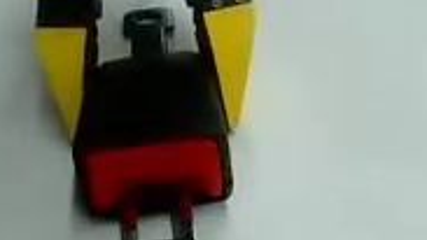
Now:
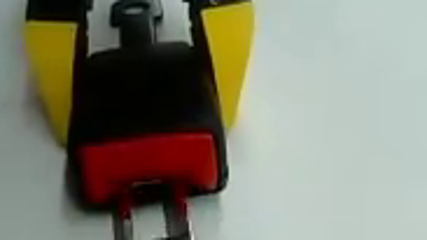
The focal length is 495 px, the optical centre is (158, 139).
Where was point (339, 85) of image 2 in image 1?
[344, 87]
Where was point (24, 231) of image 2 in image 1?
[32, 232]
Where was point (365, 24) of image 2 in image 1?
[371, 28]
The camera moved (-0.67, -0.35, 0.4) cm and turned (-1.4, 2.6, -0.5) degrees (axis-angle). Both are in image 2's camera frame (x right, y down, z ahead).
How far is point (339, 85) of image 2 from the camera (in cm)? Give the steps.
Same point in image 1: (344, 87)
Lens distortion: too large to triangulate
Estimated depth ~ 20.6 cm
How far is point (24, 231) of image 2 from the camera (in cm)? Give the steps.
Same point in image 1: (32, 232)
Lens distortion: too large to triangulate
Estimated depth ~ 16.4 cm
